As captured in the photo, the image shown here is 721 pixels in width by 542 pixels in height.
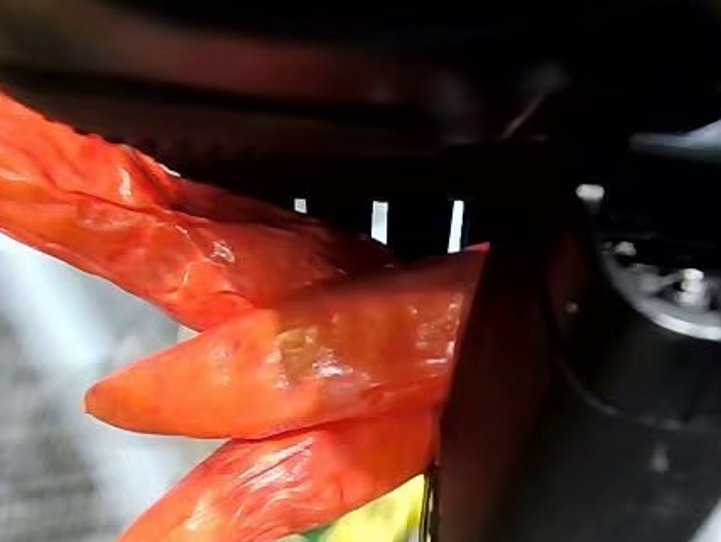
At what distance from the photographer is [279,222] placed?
92mm

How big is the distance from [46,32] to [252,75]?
18 mm

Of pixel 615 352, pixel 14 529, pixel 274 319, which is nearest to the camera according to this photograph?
pixel 615 352

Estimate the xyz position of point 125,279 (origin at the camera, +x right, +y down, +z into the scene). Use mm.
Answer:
(-38, 2, 87)

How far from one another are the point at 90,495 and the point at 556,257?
72.5 centimetres

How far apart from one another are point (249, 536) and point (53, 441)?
70.5cm

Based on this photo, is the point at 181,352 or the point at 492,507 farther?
the point at 181,352

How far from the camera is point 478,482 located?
0.199 ft

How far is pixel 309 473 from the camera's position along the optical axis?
0.272ft

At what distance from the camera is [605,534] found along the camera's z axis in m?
0.053

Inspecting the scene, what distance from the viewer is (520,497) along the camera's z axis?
0.179 ft

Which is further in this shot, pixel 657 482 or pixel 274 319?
pixel 274 319

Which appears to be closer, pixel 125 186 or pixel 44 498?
pixel 125 186

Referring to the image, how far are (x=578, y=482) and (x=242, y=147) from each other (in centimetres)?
5.2

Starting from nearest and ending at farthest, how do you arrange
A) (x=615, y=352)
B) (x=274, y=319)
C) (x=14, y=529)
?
(x=615, y=352), (x=274, y=319), (x=14, y=529)

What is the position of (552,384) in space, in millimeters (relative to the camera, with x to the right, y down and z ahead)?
(19, 11, 48)

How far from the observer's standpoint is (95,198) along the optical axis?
0.085m

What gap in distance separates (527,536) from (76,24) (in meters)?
0.069

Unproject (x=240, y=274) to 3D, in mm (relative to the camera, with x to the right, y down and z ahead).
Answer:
(-20, 1, 87)

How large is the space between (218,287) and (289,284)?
0.012m

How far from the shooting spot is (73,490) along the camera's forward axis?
0.624m

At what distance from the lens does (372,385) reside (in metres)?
0.079

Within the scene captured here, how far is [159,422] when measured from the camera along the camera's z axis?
86 millimetres
